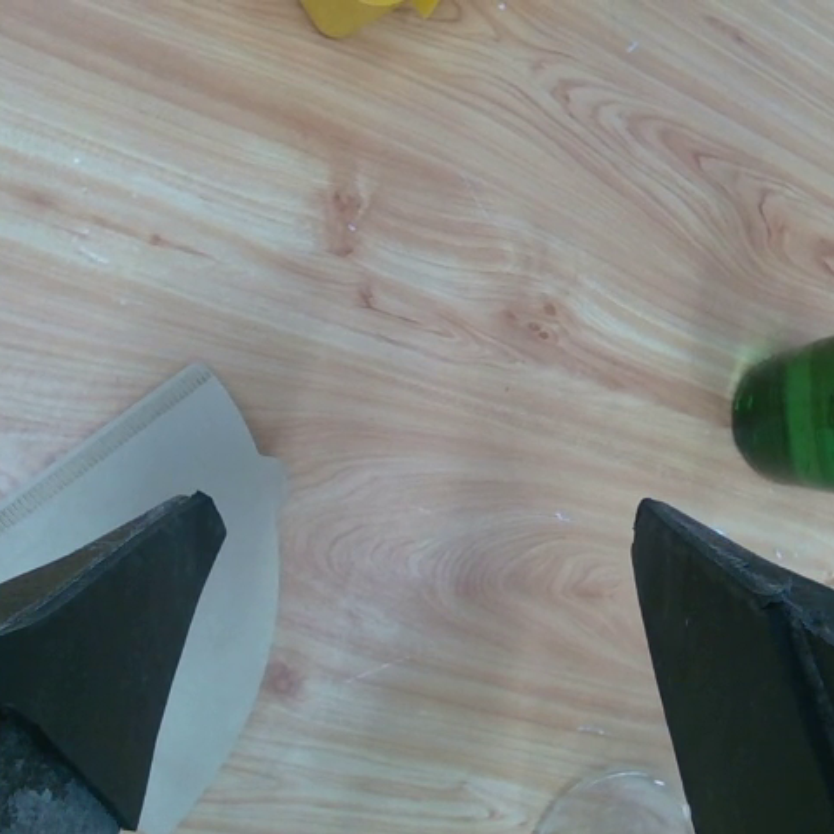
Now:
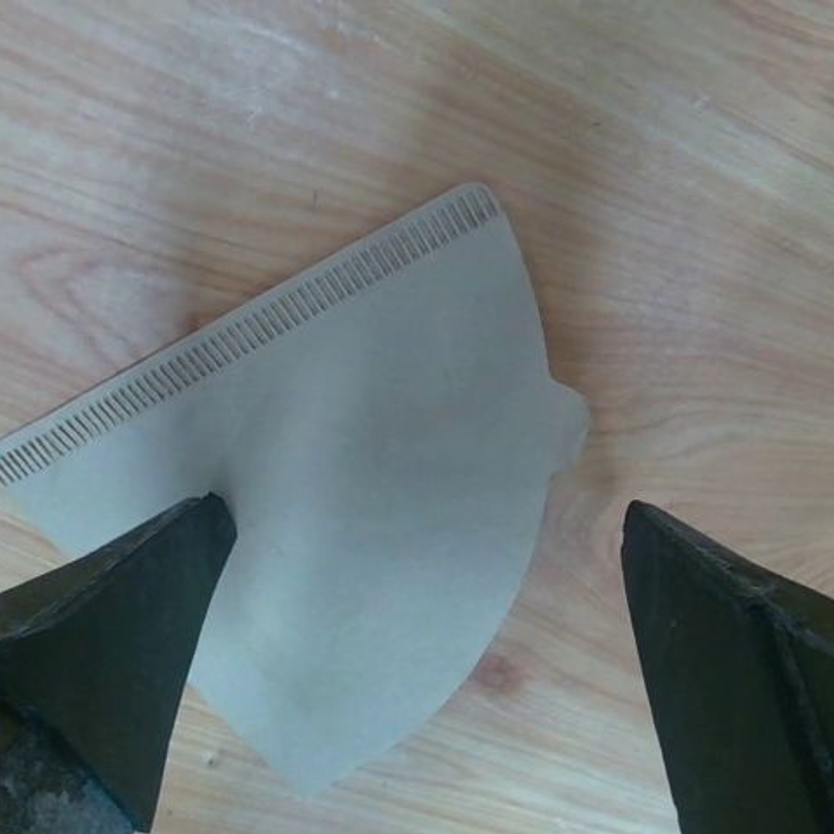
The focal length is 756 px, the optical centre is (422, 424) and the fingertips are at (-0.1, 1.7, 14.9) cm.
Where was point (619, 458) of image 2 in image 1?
[316, 503]
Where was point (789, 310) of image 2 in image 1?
[379, 403]
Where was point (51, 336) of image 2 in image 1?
out of view
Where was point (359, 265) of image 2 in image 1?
[143, 412]
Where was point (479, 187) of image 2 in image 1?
[199, 363]
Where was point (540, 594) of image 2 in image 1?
[294, 607]
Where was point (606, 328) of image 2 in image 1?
[285, 427]
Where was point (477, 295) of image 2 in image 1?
[210, 418]
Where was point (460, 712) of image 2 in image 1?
[262, 722]
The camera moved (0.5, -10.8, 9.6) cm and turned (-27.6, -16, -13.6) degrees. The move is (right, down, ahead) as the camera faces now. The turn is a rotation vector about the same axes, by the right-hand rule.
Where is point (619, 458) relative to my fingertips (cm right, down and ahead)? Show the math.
Same point in image 1: (316, 503)
Lens distortion: small
Corrected for the turn = (316, 503) rotated by (27.6, 16, 13.6) degrees = (561, 122)
Parallax in y = 122 - 458 = -336 px
Pixels from centre = 122 - 424 = -302 px
Depth = (focal length × move down - pixels from centre × move ahead) / parallax = (756 × (-10.8) - (-302) × 9.6) / (-336) = (-8164.8 - (-2899.2)) / (-336) = -5265.6 / (-336) = 15.7 cm
Right of the camera = (x - centre x) × depth / focal length = (619 - 422) × 15.7 / 756 = 4.1 cm
Down from the camera = (y - centre y) × depth / focal length = (458 - 424) × 15.7 / 756 = 0.7 cm
From the fingertips = (right, down, depth) - fingertips = (4.1, 0.7, 15.7) - (-0.1, 1.7, 14.9) = (4.2, -1.0, 0.8) cm
Would closing now pinch that exact spot? maybe
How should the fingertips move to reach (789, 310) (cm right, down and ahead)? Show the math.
Same point in image 1: (379, 403)
Lens distortion: small
Corrected for the turn = (379, 403) rotated by (27.6, 16, 13.6) degrees = (662, 13)
Parallax in y = 13 - 310 = -297 px
Pixels from centre = 13 - 424 = -411 px
Depth = (focal length × move down - pixels from centre × move ahead) / parallax = (756 × (-10.8) - (-411) × 9.6) / (-297) = (-8164.8 - (-3945.6)) / (-297) = -4219.2 / (-297) = 14.2 cm
Right of the camera = (x - centre x) × depth / focal length = (789 - 422) × 14.2 / 756 = 6.9 cm
Down from the camera = (y - centre y) × depth / focal length = (310 - 424) × 14.2 / 756 = -2.1 cm
From the fingertips = (right, down, depth) - fingertips = (6.9, -2.1, 14.2) - (-0.1, 1.7, 14.9) = (7.0, -3.8, -0.7) cm
Would closing now pinch that exact spot? no
